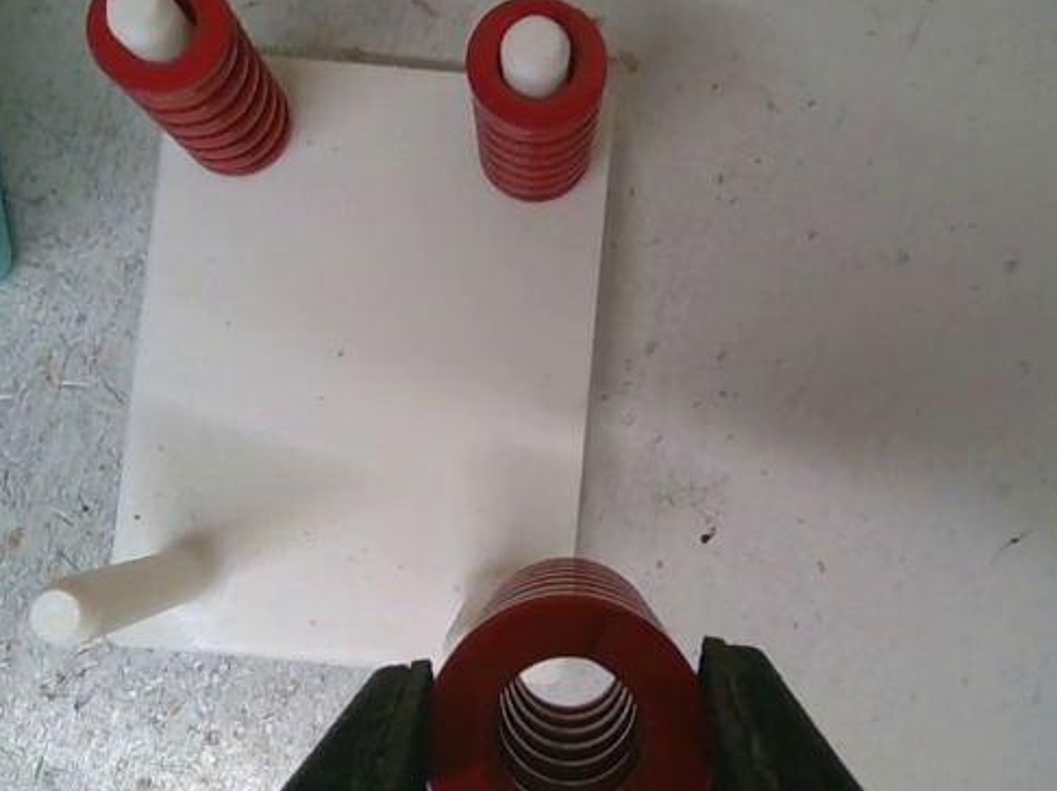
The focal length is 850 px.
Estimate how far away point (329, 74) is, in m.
0.24
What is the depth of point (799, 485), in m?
0.24
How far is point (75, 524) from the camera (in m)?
0.23
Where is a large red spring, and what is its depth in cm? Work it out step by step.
Position in the image: (218, 103)
Endpoints: (150, 111), (238, 23)
Size in pixels = sqrt((238 - 150)^2 + (111 - 23)^2) = 124 px
Physical size ≈ 2.7 cm
Distance = focal length * physical size / size in pixels = 850 * 2.7 / 124 = 18.5 cm
